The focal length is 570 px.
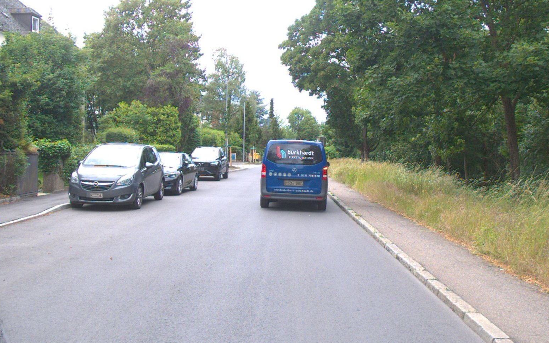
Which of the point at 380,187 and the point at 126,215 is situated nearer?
the point at 126,215

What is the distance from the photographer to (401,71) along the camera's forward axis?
17.3 meters

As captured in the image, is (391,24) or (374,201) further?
(374,201)

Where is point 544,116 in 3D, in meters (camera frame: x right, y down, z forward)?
(8.82, -1.70, 18.29)

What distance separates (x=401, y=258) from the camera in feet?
27.9

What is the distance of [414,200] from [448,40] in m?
3.99

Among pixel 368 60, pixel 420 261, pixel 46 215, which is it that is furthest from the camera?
pixel 368 60

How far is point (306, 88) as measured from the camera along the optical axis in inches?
2074

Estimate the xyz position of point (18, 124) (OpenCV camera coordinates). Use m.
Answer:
(-6.98, -1.22, 15.74)

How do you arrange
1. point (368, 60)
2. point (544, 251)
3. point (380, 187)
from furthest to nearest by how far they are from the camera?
point (380, 187) → point (368, 60) → point (544, 251)

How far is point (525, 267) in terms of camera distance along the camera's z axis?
24.1 feet

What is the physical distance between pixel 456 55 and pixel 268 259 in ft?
29.5

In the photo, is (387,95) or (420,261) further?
(387,95)

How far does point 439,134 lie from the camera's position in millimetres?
20491

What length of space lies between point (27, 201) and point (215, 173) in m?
15.6

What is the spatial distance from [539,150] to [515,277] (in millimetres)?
19853

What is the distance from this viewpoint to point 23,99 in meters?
15.2

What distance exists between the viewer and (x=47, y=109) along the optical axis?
79.1 ft

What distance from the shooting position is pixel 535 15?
16.7 metres

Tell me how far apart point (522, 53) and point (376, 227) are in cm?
611

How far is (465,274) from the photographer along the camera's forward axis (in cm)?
713

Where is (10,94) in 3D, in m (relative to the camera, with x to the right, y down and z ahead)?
(-6.48, -1.80, 14.18)

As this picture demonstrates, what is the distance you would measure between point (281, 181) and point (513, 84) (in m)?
6.83
